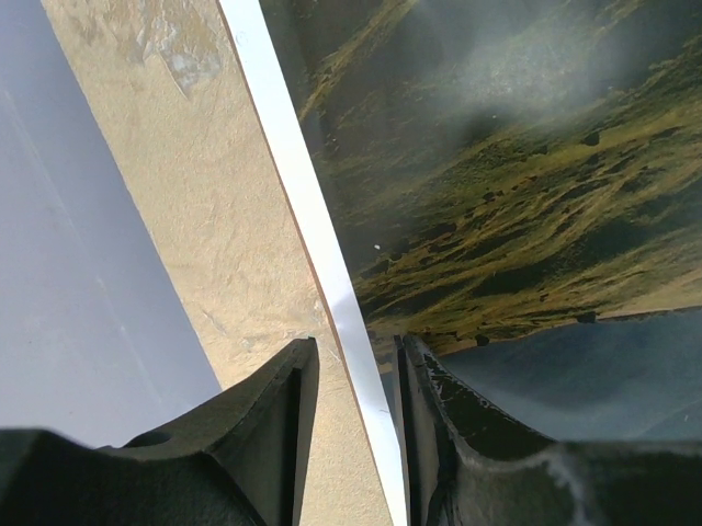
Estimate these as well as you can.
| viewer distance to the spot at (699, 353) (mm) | 109 |
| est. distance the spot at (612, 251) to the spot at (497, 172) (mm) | 34 |
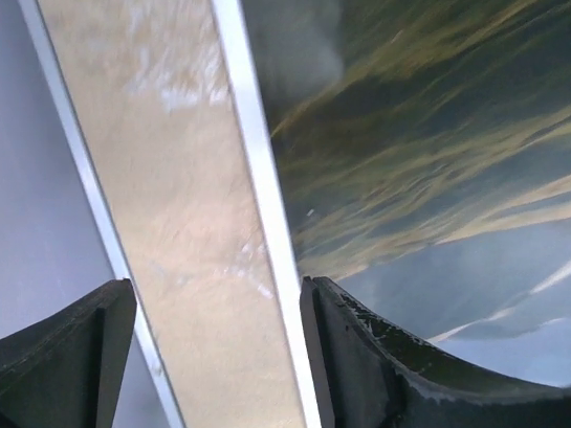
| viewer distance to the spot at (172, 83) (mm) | 229 |
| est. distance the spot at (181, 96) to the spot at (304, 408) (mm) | 196 |
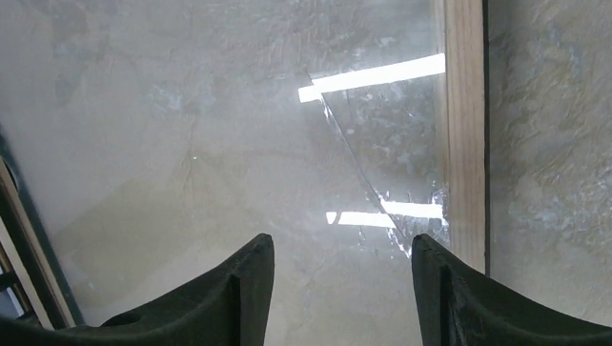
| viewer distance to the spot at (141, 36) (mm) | 220 |
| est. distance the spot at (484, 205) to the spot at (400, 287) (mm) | 66 |
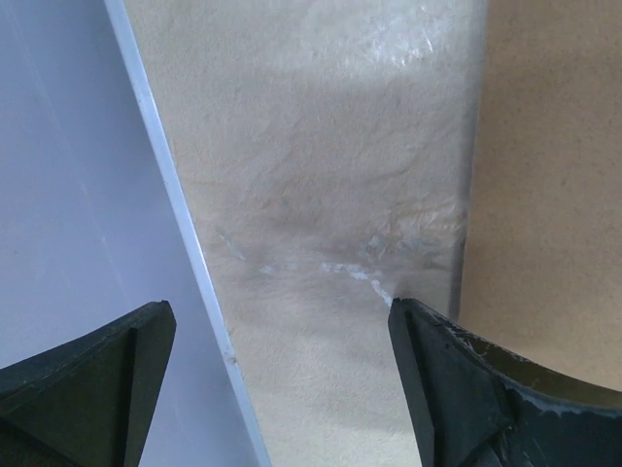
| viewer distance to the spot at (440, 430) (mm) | 105 |
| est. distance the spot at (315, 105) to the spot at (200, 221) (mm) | 67 |
